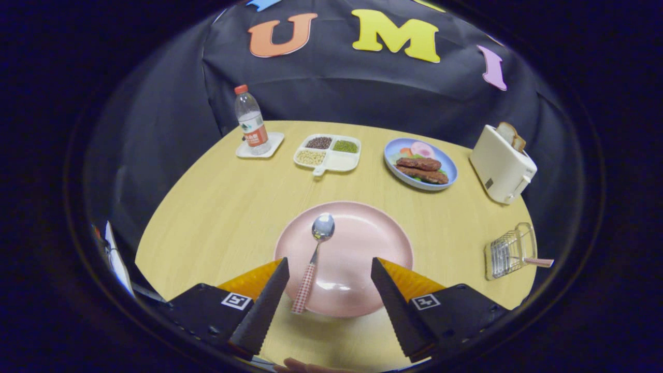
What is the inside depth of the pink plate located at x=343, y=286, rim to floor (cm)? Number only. 2
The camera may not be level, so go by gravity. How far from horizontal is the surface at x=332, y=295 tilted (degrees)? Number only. 15
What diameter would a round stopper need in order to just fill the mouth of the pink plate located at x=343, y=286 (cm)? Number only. 20
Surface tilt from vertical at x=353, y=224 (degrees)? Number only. 84
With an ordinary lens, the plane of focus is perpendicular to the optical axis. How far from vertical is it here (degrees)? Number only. 49
